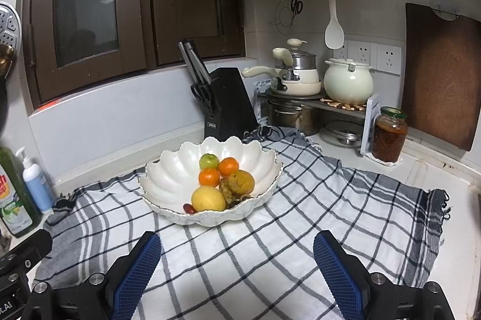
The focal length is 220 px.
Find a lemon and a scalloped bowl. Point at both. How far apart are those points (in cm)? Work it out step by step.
Lemon: pixel (206, 198), depth ≈ 36.8 cm
Scalloped bowl: pixel (168, 183), depth ≈ 48.1 cm
Offset in the image plane ≈ 10.4 cm
Depth offset = 48.1 − 36.8 = 11.3 cm
Distance = √(offset in the image plane² + depth offset²) = √(10.4² + 11.3²) = 15.4 cm
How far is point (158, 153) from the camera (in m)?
0.64
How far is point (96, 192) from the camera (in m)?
0.48
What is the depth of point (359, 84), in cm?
51.9
